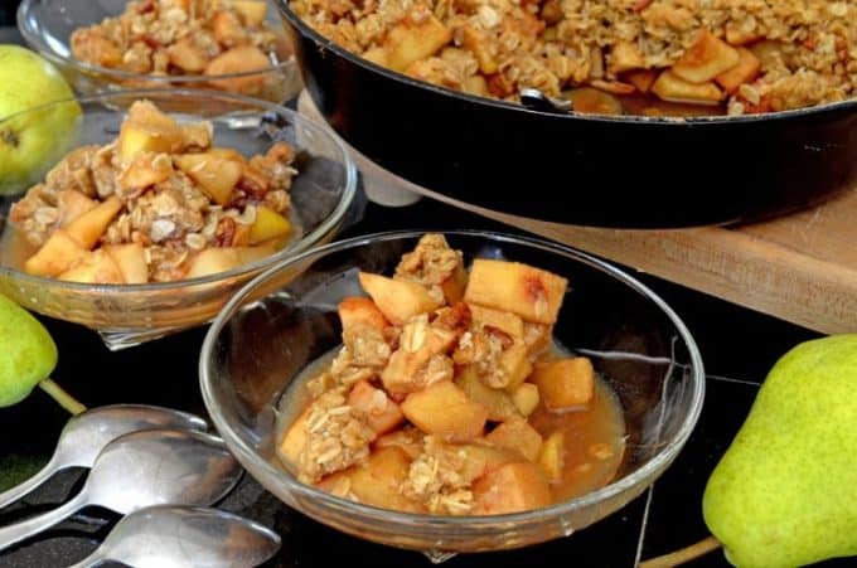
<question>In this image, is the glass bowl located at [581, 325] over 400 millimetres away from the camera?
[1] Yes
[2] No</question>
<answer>[1] Yes</answer>
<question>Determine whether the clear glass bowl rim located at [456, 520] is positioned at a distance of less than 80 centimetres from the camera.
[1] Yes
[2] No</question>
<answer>[1] Yes</answer>
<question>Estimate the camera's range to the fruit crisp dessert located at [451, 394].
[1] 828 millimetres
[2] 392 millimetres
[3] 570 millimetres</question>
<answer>[3] 570 millimetres</answer>
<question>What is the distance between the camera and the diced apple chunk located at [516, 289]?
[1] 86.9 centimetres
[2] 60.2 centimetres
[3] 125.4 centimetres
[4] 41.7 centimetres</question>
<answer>[2] 60.2 centimetres</answer>
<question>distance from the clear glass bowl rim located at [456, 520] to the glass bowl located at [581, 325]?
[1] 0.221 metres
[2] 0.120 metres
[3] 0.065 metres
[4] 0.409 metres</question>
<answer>[2] 0.120 metres</answer>
